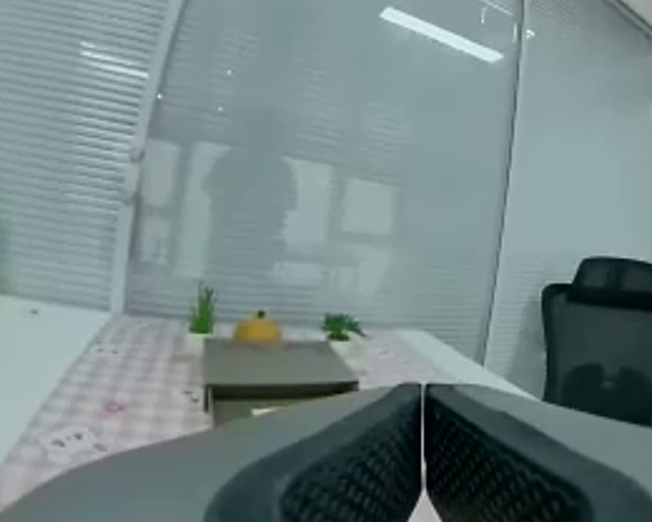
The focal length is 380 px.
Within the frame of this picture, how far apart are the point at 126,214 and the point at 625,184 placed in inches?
74.49

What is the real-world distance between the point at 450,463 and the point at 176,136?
947 millimetres

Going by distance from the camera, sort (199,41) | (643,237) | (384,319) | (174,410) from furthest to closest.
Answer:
1. (643,237)
2. (384,319)
3. (199,41)
4. (174,410)

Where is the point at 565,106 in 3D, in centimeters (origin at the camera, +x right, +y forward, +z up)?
(92.0, 119.3, 59.4)

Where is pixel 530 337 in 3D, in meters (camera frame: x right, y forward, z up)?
(0.748, 1.287, -0.312)

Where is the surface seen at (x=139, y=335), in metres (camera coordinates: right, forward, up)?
(-0.391, 0.798, -0.159)

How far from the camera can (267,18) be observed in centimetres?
88.5

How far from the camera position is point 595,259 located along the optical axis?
1.096 meters

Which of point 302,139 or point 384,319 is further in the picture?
point 384,319

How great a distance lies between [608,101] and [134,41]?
177.8 cm

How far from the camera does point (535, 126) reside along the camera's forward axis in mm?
1161

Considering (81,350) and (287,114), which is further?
(287,114)

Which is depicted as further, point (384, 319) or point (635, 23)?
point (635, 23)

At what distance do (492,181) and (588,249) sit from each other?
60.6 cm

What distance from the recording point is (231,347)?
2.287 feet

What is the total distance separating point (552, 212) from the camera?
123.6 cm

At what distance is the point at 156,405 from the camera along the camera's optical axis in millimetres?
552

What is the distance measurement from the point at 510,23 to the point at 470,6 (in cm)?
18.4

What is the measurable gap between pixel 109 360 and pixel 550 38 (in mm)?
1680

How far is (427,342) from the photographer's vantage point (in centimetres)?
100.6

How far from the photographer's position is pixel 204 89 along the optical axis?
88.1cm

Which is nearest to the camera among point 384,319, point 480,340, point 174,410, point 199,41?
point 174,410

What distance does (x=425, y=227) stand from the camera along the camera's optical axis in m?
1.096
